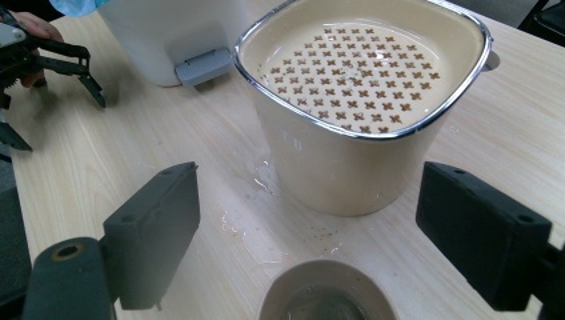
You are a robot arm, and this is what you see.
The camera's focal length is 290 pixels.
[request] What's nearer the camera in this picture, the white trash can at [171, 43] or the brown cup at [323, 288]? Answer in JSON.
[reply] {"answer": "brown cup"}
